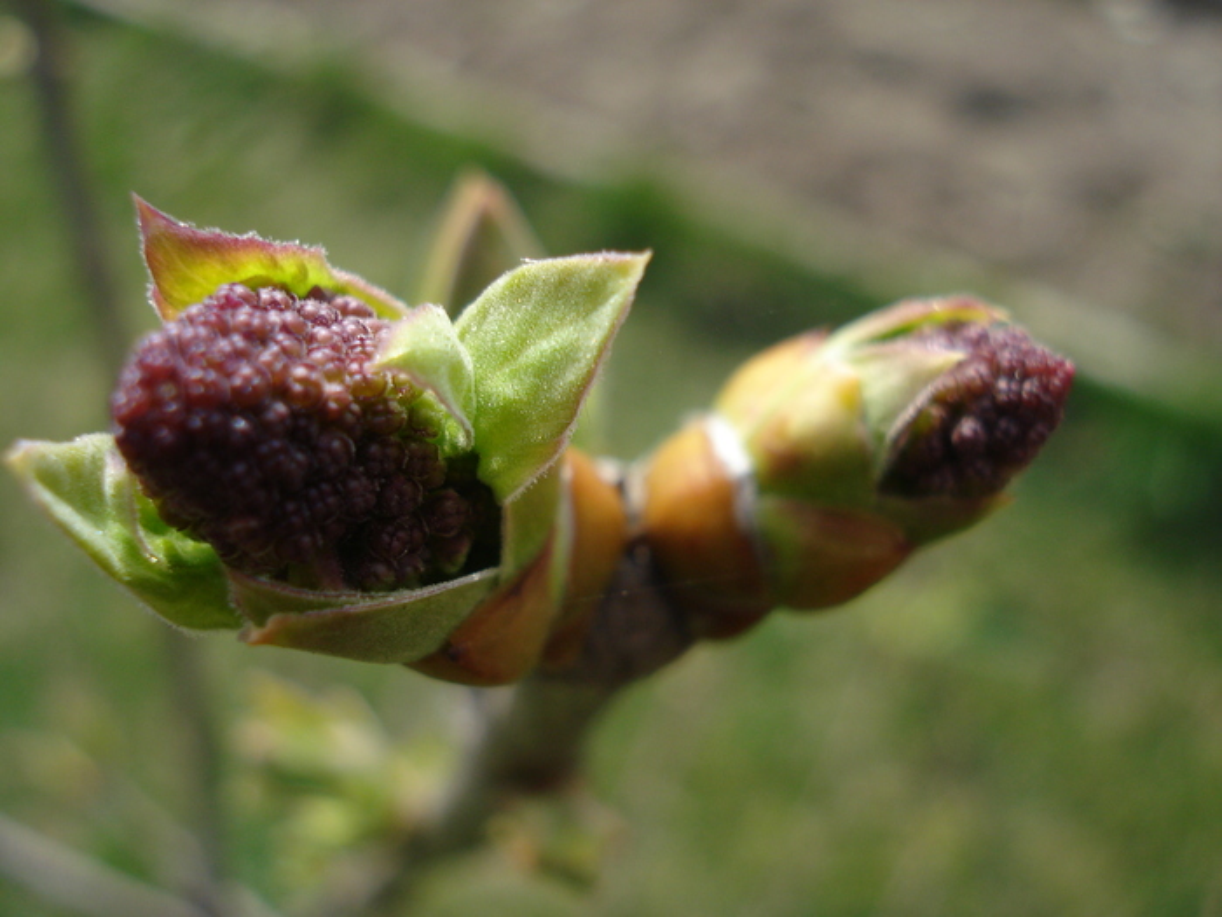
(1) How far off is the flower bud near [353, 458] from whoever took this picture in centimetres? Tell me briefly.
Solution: In this image, the depth of the flower bud near [353, 458] is roughly 4.1 centimetres.
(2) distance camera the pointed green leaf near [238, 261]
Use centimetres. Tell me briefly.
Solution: The pointed green leaf near [238, 261] has a depth from the camera of 4.4 centimetres.
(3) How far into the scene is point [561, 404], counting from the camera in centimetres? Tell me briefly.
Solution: Measured from the camera, point [561, 404] is 4.2 centimetres away.
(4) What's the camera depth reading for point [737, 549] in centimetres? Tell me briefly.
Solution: Point [737, 549] sits 5.1 centimetres from the camera.
